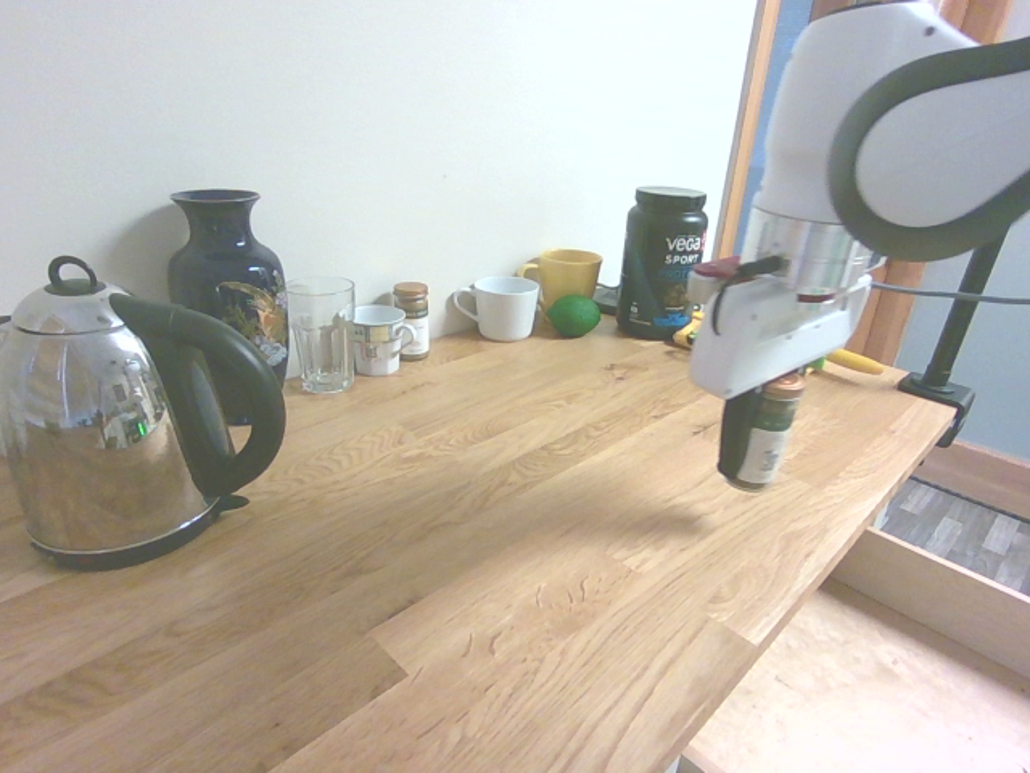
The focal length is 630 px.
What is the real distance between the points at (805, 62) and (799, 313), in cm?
17.6
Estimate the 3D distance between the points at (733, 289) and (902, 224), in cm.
12.5
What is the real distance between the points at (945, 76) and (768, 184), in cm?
16.0
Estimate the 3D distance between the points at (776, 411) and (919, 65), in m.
0.310
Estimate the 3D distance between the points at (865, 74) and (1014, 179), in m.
0.141
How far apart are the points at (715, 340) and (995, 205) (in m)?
0.182
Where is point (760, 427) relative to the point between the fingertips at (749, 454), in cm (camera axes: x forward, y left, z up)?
0.8, -1.3, 2.4
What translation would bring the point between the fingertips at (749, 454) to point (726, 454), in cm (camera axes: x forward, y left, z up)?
-1.6, 2.6, 0.2
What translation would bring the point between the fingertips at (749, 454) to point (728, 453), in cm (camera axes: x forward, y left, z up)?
-1.9, 2.5, 0.3
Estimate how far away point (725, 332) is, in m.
0.445
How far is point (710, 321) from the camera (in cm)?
45.3
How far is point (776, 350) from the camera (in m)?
0.483
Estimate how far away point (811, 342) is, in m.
0.515
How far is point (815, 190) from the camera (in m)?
0.430
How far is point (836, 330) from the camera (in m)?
0.536
